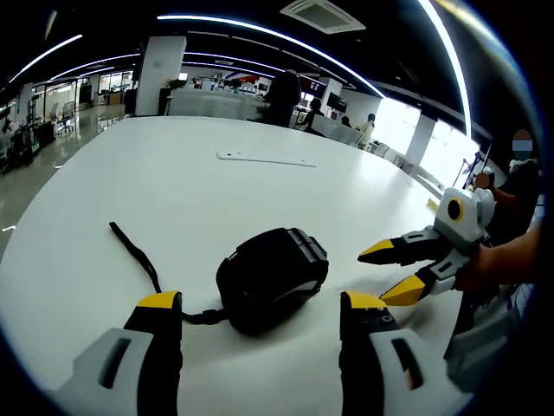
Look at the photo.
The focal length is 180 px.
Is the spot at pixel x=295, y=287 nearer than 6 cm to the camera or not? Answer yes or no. No
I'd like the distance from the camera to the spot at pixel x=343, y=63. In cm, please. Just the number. 345.9
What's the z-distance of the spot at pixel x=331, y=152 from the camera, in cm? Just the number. 82.7
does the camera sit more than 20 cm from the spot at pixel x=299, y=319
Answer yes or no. No
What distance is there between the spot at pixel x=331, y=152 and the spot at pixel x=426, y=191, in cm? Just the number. 102.1
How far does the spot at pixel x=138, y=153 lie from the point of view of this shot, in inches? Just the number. 13.6
